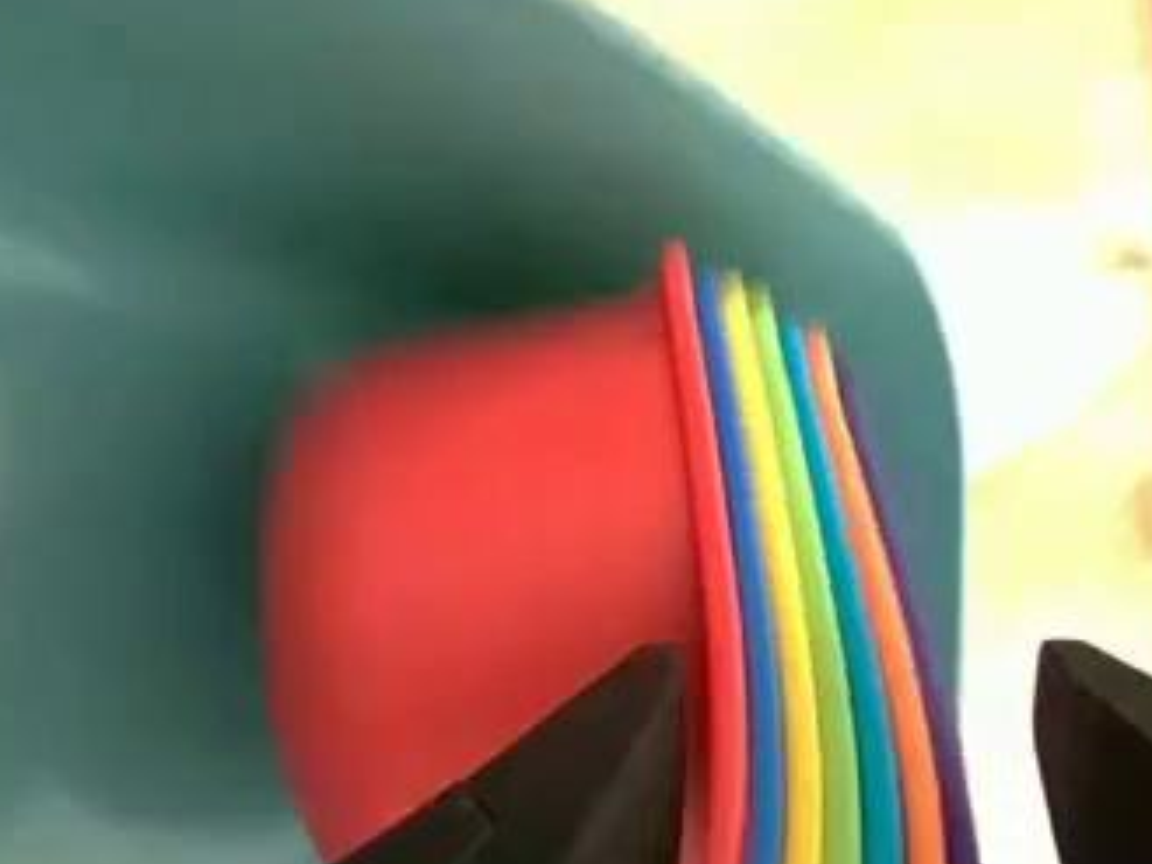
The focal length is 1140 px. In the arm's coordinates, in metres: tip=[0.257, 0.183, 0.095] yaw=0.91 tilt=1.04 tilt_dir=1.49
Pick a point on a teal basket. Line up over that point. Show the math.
Teal basket: pixel (47, 246)
Going straight down, the gripper lands at: (845, 684)
Offset right in the picture ≈ -0.034 m
Offset up in the picture ≈ 0.055 m
Picture right, in the arm's axes = (cos(yaw), sin(yaw)) = (cos(0.91), sin(0.91)) = (0.614, 0.790)
Picture up, in the arm's axes = (-sin(yaw), cos(yaw)) = (-0.790, 0.614)
Move = offset right × picture right + offset up × picture up = -0.034 × (0.614, 0.790) + 0.055 × (-0.790, 0.614) = (-0.064, 0.007) m
Goal = tip + move = (0.257, 0.183) + (-0.064, 0.007) = (0.193, 0.190) m
Length of the move = √((-0.064)² + 0.007²) = 0.064 m
Lined up already (within 0.02 m)? 0.064 ≥ 0.02, so no
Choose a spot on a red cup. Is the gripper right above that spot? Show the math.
Red cup: pixel (467, 596)
Going straight down, the gripper lands at: (845, 684)
Offset right in the picture ≈ -0.010 m
Offset up in the picture ≈ 0.009 m
Picture right, in the arm's axes = (cos(yaw), sin(yaw)) = (cos(0.91), sin(0.91)) = (0.614, 0.790)
Picture up, in the arm's axes = (-sin(yaw), cos(yaw)) = (-0.790, 0.614)
Move = offset right × picture right + offset up × picture up = -0.010 × (0.614, 0.790) + 0.009 × (-0.790, 0.614) = (-0.013, -0.002) m
Goal = tip + move = (0.257, 0.183) + (-0.013, -0.002) = (0.244, 0.181) m
Length of the move = √((-0.013)² + (-0.002)²) = 0.013 m
Lined up (within 0.02 m)? 0.013 < 0.02, so yes
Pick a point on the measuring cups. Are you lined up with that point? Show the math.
Measuring cups: pixel (779, 736)
Going straight down, the gripper lands at: (845, 684)
Offset right in the picture ≈ -0.008 m
Offset up in the picture ≈ -0.005 m
Picture right, in the arm's axes = (cos(yaw), sin(yaw)) = (cos(0.91), sin(0.91)) = (0.614, 0.790)
Picture up, in the arm's axes = (-sin(yaw), cos(yaw)) = (-0.790, 0.614)
Move = offset right × picture right + offset up × picture up = -0.008 × (0.614, 0.790) + (-0.005) × (-0.790, 0.614) = (-0.001, -0.009) m
Goal = tip + move = (0.257, 0.183) + (-0.001, -0.009) = (0.256, 0.174) m
Length of the move = √((-0.001)² + (-0.009)²) = 0.009 m
Lined up (within 0.02 m)? 0.009 < 0.02, so yes
